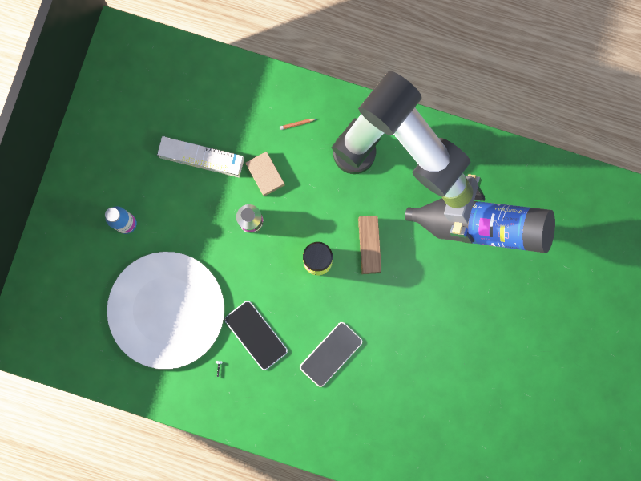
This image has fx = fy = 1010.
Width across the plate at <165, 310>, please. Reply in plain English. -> Side to side, the width of the plate at <165, 310> is about 0.26 metres.
